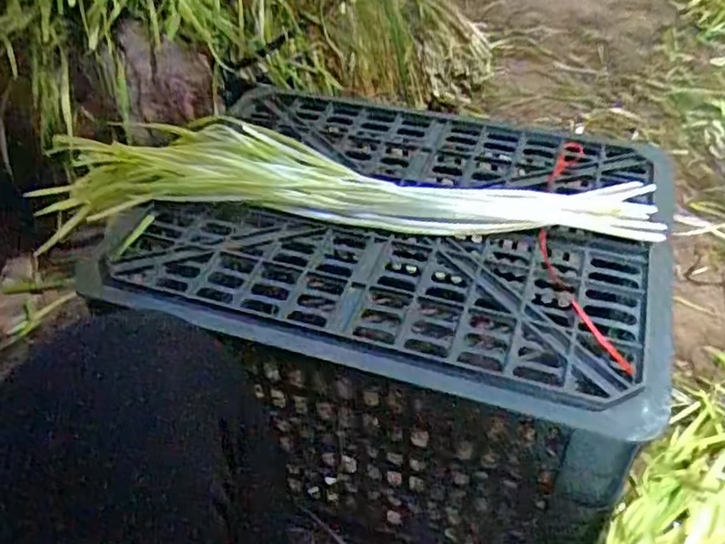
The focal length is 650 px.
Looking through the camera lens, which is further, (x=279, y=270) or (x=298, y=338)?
(x=279, y=270)

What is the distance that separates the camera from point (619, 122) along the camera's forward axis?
49.89 inches

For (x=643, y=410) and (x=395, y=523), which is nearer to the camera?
(x=643, y=410)

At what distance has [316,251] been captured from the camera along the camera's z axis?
0.58 m

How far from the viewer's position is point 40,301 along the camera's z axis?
0.94 m

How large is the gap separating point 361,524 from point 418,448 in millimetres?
174

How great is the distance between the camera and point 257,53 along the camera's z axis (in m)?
0.87

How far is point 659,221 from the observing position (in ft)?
1.91

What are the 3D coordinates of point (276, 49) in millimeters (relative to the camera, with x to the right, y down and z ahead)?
(-114, -296, 871)

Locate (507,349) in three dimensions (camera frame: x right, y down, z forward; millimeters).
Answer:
(110, 59, 499)

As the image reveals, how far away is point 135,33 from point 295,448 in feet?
1.83

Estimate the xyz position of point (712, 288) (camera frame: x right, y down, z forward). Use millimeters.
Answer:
(518, 25, 967)

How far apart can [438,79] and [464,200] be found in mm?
779

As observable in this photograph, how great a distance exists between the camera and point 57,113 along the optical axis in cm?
85.8

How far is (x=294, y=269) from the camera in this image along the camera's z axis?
0.57 meters

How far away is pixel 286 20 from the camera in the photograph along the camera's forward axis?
85.6 centimetres

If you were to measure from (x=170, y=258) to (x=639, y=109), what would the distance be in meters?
1.04

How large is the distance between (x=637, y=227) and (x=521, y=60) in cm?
103.8

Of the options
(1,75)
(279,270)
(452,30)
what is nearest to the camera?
(279,270)

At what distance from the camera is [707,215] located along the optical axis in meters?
1.08

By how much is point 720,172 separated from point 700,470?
0.64m

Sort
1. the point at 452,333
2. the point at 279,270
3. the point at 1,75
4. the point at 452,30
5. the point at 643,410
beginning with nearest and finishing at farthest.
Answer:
1. the point at 643,410
2. the point at 452,333
3. the point at 279,270
4. the point at 1,75
5. the point at 452,30
